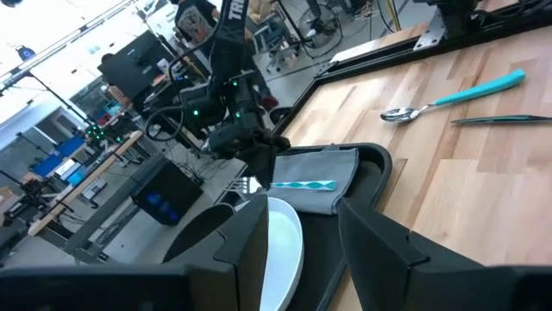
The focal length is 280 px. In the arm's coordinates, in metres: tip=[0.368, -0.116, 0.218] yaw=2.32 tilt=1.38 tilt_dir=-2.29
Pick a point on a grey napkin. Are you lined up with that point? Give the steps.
Grey napkin: pixel (330, 164)
Where the gripper would land, going straight down: below the image
Offset right in the image ≈ -0.023 m
Offset up in the image ≈ 0.298 m
Image right, in the arm's axes = (cos(yaw), sin(yaw)) = (cos(2.32), sin(2.32)) = (-0.681, 0.732)
Image up, in the arm's axes = (-sin(yaw), cos(yaw)) = (-0.732, -0.681)
Move = offset right · image right + offset up · image up = -0.023 · (-0.681, 0.732) + 0.298 · (-0.732, -0.681) = (-0.202, -0.220) m
New position = tip + move = (0.368, -0.116) + (-0.202, -0.220) = (0.166, -0.336) m
Length of the move = √((-0.202)² + (-0.220)²) = 0.299 m
Lined up (within 0.02 m)? 0.299 ≥ 0.02, so no
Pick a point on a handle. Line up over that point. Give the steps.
Handle: pixel (512, 79)
Where the gripper would land, going straight down: below the image
Offset right in the image ≈ 0.248 m
Offset up in the image ≈ 0.289 m
Image right, in the arm's axes = (cos(yaw), sin(yaw)) = (cos(2.32), sin(2.32)) = (-0.681, 0.732)
Image up, in the arm's axes = (-sin(yaw), cos(yaw)) = (-0.732, -0.681)
Move = offset right · image right + offset up · image up = 0.248 · (-0.681, 0.732) + 0.289 · (-0.732, -0.681) = (-0.380, -0.015) m
New position = tip + move = (0.368, -0.116) + (-0.380, -0.015) = (-0.012, -0.131) m
Length of the move = √((-0.380)² + (-0.015)²) = 0.380 m
Lined up to begin with (within 0.02 m)? 0.380 ≥ 0.02, so no
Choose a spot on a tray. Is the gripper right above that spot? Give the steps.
Tray: pixel (324, 259)
Where the gripper would land, going straight down: below the image
Offset right in the image ≈ -0.070 m
Offset up in the image ≈ 0.151 m
Image right, in the arm's axes = (cos(yaw), sin(yaw)) = (cos(2.32), sin(2.32)) = (-0.681, 0.732)
Image up, in the arm's axes = (-sin(yaw), cos(yaw)) = (-0.732, -0.681)
Move = offset right · image right + offset up · image up = -0.070 · (-0.681, 0.732) + 0.151 · (-0.732, -0.681) = (-0.063, -0.154) m
New position = tip + move = (0.368, -0.116) + (-0.063, -0.154) = (0.305, -0.270) m
Length of the move = √((-0.063)² + (-0.154)²) = 0.166 m
Lined up (within 0.02 m)? 0.166 ≥ 0.02, so no
